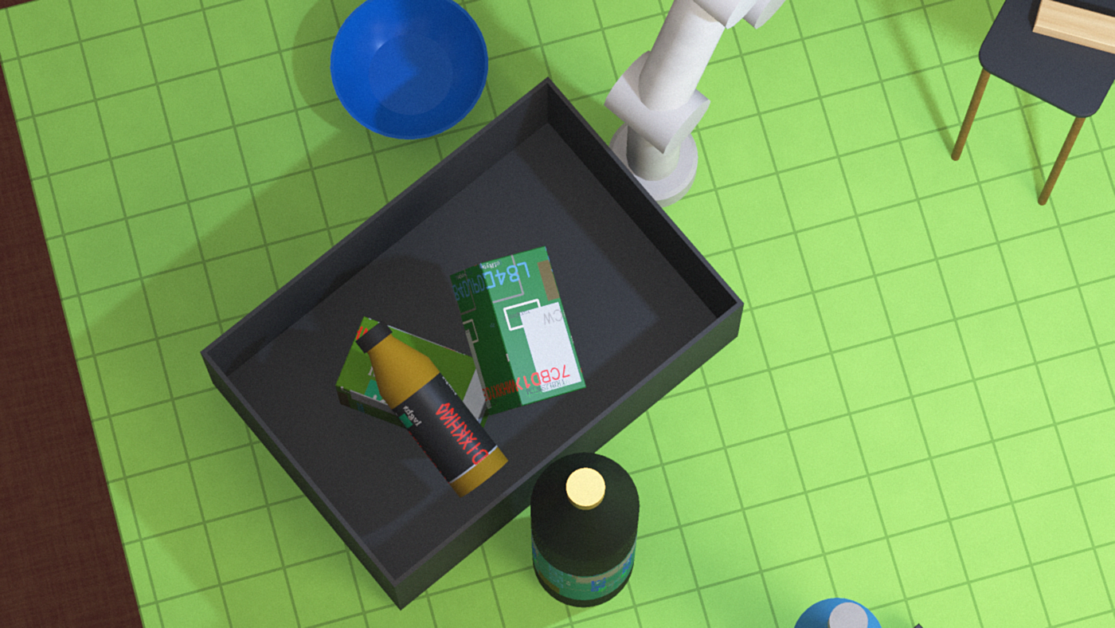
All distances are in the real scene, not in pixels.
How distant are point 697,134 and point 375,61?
29.3cm

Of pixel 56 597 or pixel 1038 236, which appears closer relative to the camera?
pixel 1038 236

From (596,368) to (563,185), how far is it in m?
0.17

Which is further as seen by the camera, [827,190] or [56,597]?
[56,597]

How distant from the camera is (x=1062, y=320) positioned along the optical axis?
3297mm

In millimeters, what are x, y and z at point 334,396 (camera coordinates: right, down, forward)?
(-194, 72, 3278)

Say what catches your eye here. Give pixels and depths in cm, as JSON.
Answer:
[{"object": "box", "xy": [517, 330], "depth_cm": 314.1}, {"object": "bowl", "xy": [408, 66], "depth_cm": 334.9}]

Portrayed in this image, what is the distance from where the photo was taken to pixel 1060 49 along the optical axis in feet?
9.92

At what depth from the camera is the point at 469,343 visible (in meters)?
3.20

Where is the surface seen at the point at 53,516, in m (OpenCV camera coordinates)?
(-0.534, 0.214, 3.991)

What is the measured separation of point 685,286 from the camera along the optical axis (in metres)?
3.30

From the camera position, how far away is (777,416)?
327.6 cm

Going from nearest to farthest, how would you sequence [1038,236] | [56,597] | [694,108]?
[694,108] < [1038,236] < [56,597]

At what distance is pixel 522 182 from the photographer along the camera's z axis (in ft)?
10.90

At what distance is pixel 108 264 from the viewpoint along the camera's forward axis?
10.858 feet

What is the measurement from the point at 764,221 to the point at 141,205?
550 millimetres

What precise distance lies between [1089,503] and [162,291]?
83.0 centimetres

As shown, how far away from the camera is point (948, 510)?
325.6cm
